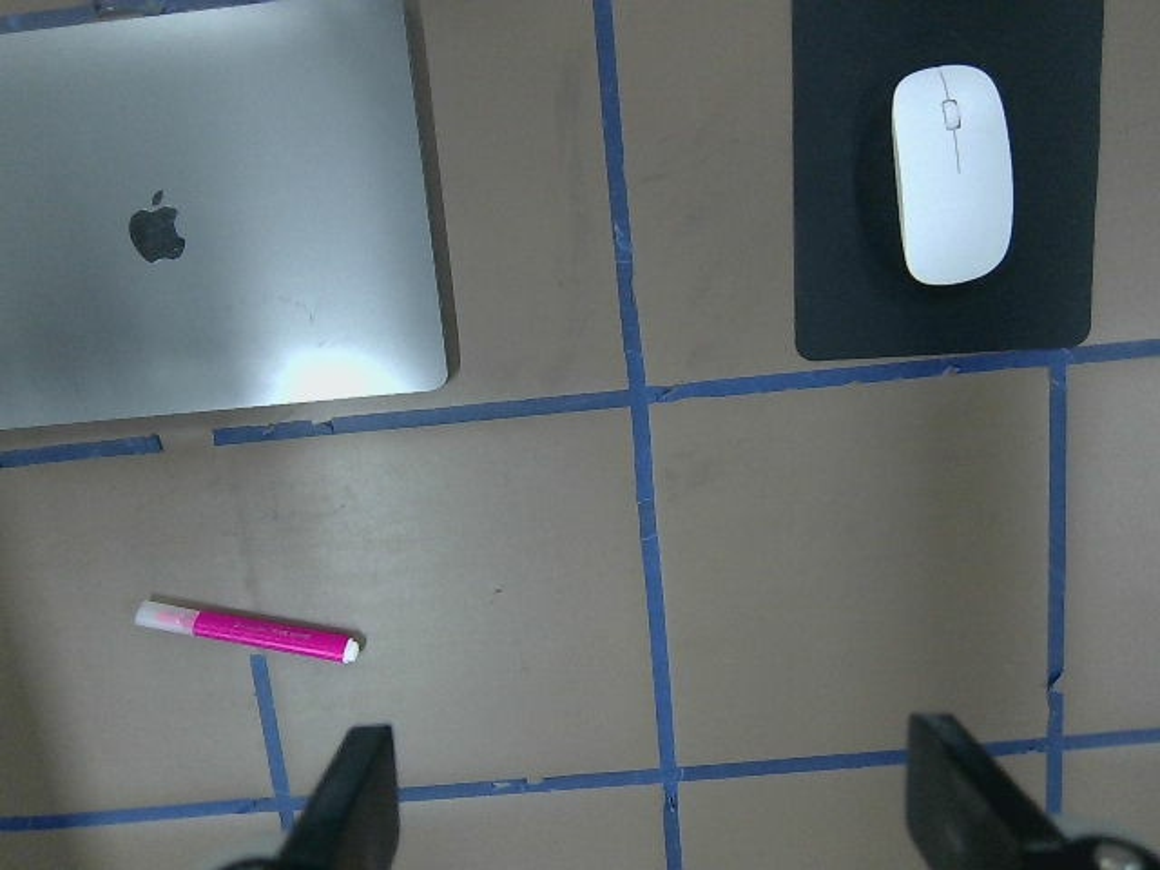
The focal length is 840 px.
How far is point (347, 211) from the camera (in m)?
0.462
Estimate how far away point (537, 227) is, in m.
0.468
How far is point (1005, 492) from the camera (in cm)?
49.0
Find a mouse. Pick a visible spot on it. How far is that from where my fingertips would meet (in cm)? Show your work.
Where the fingertips would meet: pixel (647, 744), depth ≈ 16.0 cm
Mouse: pixel (948, 118), depth ≈ 43.4 cm
Forward = object depth - fingertip depth = 43.4 - 16.0 = 27.4 cm
Right of the fingertips ≈ 17.5 cm
Down from the fingertips ≈ -22.2 cm
Distance = sqrt(forward^2 + right^2 + down^2) = sqrt(27.4^2 + 17.5^2 + (-22.2)^2) = 39.4 cm
